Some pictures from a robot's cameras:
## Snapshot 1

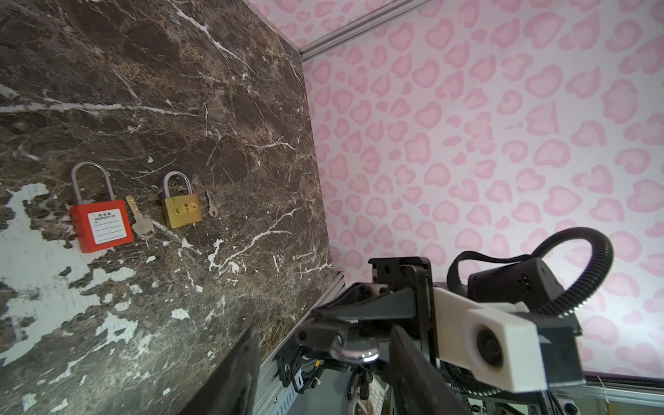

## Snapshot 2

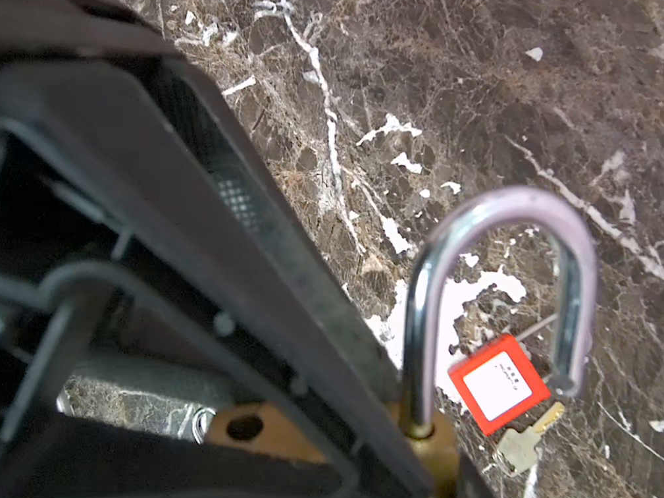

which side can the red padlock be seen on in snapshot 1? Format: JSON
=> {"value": "left"}
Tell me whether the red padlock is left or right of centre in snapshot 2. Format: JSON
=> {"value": "right"}
